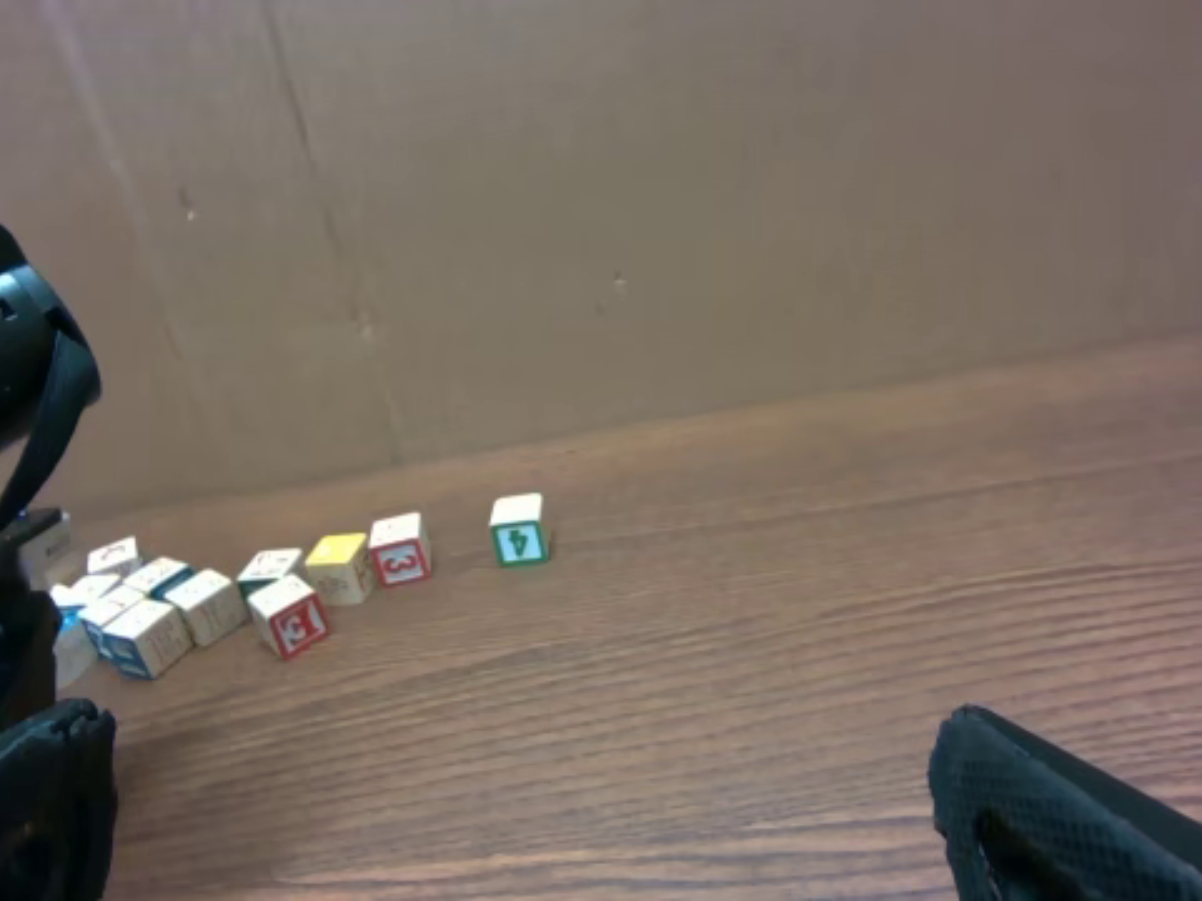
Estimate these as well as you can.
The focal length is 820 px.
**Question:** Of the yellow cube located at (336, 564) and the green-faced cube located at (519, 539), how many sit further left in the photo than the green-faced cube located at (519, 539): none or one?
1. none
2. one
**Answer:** 2

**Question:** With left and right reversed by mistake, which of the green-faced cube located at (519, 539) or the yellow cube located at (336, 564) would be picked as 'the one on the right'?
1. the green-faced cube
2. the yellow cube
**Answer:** 2

